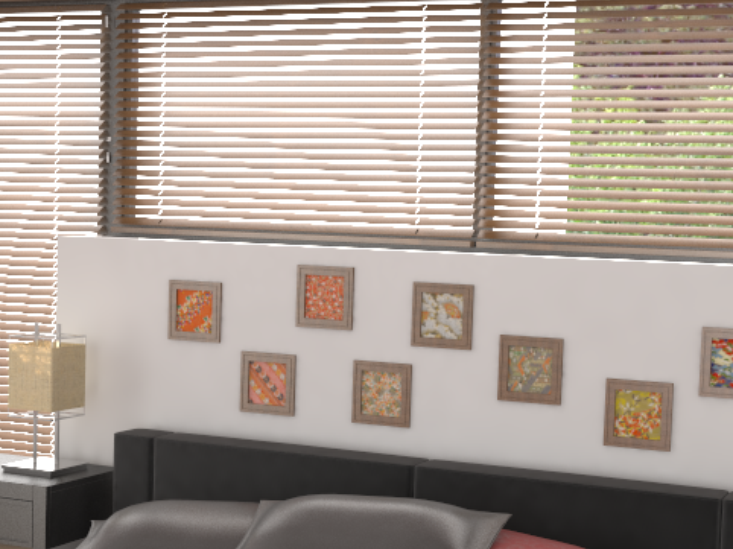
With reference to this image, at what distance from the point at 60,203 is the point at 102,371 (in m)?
0.81

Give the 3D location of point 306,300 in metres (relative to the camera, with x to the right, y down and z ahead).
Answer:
(-0.19, 0.08, 4.37)

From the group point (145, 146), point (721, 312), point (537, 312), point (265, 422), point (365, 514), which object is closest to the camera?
point (365, 514)

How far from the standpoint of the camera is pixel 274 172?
4.75 meters

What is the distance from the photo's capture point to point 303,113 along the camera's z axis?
184 inches

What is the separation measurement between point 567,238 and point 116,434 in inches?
63.2

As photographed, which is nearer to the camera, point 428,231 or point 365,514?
point 365,514

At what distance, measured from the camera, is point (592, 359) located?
3.96 metres

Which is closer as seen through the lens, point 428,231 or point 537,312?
point 537,312

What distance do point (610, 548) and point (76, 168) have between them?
8.24ft

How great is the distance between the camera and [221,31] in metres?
4.83

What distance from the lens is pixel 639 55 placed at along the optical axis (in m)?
4.18

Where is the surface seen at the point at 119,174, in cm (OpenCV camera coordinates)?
(-89, -36, 500)

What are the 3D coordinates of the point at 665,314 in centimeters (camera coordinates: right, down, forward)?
(87, 11, 386)

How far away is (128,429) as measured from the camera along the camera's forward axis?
467 cm

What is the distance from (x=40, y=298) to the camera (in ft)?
17.0

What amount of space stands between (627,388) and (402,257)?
0.82 meters

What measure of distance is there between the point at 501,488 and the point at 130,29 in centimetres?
227

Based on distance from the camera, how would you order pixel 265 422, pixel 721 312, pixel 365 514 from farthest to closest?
pixel 265 422
pixel 721 312
pixel 365 514

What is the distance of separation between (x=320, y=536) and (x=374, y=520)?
0.15 meters

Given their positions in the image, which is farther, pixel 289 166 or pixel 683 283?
pixel 289 166

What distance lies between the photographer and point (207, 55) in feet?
15.8

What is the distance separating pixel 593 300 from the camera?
395cm
